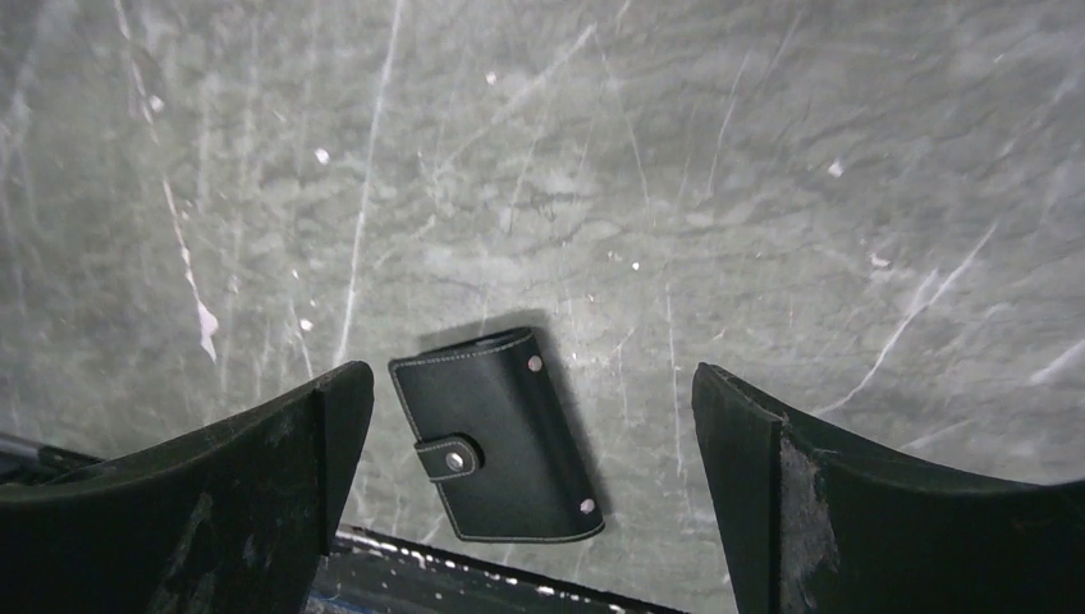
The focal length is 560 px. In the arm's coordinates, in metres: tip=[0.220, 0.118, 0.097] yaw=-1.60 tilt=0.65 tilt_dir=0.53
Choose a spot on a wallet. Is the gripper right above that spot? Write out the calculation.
Wallet: pixel (499, 454)
Going straight down, the gripper lands at: (623, 282)
Offset right in the image ≈ -0.050 m
Offset up in the image ≈ -0.084 m
Image right, in the arm's axes = (cos(yaw), sin(yaw)) = (cos(-1.60), sin(-1.60)) = (-0.029, -1.000)
Image up, in the arm's axes = (-sin(yaw), cos(yaw)) = (1.000, -0.029)
Move = offset right × image right + offset up × image up = -0.050 × (-0.029, -1.000) + (-0.084) × (1.000, -0.029) = (-0.083, 0.052) m
Target = tip + move = (0.220, 0.118) + (-0.083, 0.052) = (0.137, 0.170) m
Distance to move = √((-0.083)² + 0.052²) = 0.098 m
Lined up (within 0.02 m)? 0.098 ≥ 0.02, so no
